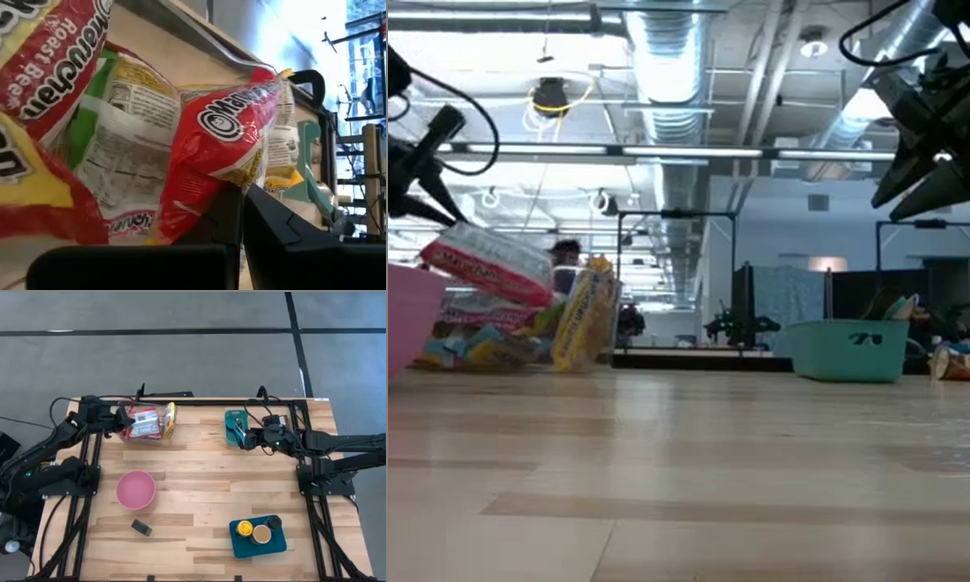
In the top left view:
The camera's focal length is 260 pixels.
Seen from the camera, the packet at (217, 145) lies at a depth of 9.6 cm.
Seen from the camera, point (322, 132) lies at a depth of 71.4 cm.
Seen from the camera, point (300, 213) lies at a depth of 56.6 cm.
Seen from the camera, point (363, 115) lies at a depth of 376.3 cm.
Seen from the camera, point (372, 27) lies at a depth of 388.4 cm.
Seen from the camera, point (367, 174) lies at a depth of 160.1 cm.
